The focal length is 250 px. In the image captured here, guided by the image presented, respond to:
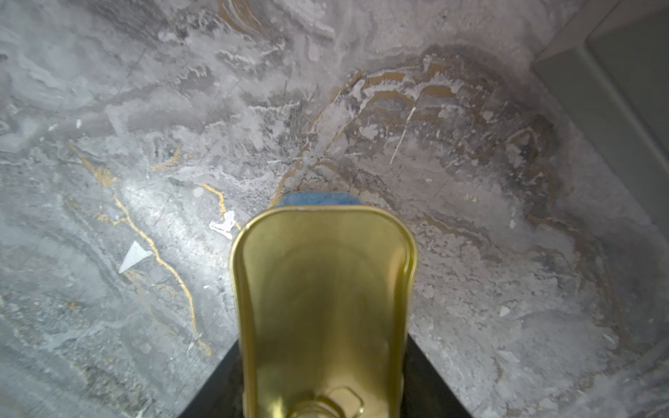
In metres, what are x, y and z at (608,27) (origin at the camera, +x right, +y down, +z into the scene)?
(0.094, -0.059, 0.089)

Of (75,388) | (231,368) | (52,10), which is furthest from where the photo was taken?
(75,388)

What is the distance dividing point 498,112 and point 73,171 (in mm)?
201

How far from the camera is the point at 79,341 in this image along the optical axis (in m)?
0.124

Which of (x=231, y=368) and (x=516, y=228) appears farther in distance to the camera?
(x=516, y=228)

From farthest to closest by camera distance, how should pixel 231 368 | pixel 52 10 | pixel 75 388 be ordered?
1. pixel 75 388
2. pixel 52 10
3. pixel 231 368

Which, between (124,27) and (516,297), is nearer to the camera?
(124,27)

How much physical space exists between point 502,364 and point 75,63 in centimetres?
25.7

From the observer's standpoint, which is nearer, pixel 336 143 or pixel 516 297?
pixel 336 143

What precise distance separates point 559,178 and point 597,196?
0.023 m

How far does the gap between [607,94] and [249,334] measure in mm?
161

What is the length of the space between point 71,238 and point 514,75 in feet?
0.732

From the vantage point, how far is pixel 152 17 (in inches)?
3.85

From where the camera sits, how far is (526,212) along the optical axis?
13.0 cm

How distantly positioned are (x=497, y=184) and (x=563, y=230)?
4.4 centimetres

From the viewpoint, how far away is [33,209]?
0.109 m

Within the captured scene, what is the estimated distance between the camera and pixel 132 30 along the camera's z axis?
0.098m

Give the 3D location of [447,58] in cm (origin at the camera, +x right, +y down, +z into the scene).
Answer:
(5.0, -6.3, 11.2)

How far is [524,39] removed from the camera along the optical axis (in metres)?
0.113

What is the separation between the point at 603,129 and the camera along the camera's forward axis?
0.380 ft

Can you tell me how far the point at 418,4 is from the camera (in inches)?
4.18

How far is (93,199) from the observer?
4.33 inches

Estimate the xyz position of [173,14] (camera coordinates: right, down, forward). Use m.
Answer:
(-0.068, -0.077, 0.098)
